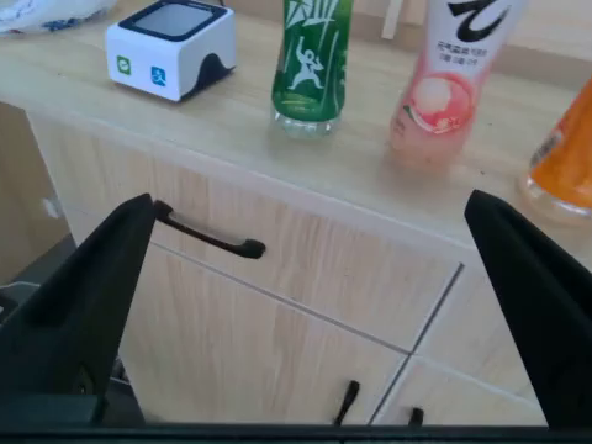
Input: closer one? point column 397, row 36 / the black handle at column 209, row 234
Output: The black handle at column 209, row 234.
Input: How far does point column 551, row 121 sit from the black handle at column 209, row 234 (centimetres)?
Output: 40 centimetres.
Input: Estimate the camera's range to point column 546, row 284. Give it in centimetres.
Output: 9 centimetres.
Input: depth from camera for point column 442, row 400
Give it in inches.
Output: 18 inches.
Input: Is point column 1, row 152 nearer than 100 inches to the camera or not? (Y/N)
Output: Y.
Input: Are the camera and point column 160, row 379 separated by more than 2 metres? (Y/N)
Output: N.
